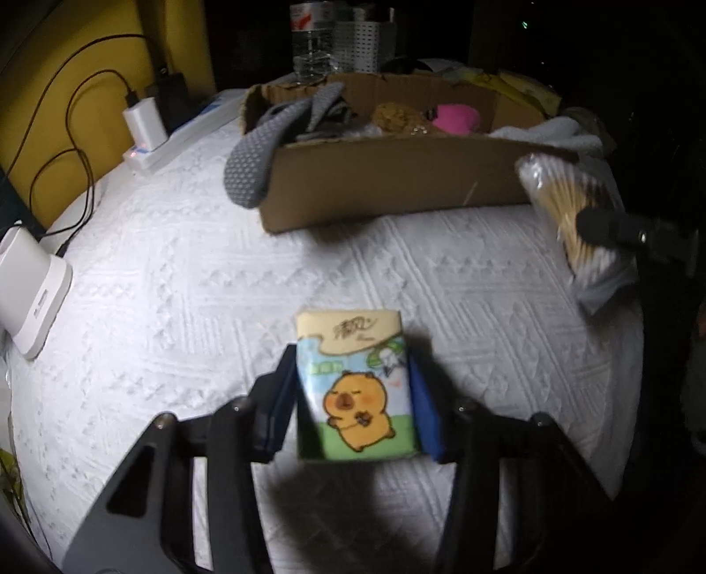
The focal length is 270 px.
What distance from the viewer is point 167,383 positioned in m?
0.12

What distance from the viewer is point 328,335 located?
10.6 centimetres

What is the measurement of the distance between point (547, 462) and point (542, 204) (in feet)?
0.40

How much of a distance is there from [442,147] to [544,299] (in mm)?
120

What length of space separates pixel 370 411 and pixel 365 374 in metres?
0.01

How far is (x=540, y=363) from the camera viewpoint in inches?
4.99

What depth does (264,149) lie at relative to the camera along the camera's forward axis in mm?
106

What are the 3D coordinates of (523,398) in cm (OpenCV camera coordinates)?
(9.4, 6.2, 11.6)

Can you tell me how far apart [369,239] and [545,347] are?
5.26 inches

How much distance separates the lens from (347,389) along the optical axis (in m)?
0.10

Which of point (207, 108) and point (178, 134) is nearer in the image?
point (178, 134)

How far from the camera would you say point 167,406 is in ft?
0.35

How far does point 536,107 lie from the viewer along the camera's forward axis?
0.891 ft

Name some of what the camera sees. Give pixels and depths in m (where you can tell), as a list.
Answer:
- white dock (30,283)
- tissue pack (353,380): 0.098 m
- charger (141,133): 0.184 m
- open cardboard box (397,177): 0.146 m

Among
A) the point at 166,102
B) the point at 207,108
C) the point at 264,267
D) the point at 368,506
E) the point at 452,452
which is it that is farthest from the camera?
the point at 207,108

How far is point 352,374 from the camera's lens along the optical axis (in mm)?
99

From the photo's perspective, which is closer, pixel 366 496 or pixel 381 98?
pixel 366 496

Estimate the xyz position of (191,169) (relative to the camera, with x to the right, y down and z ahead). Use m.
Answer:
(-0.157, -0.114, 0.216)
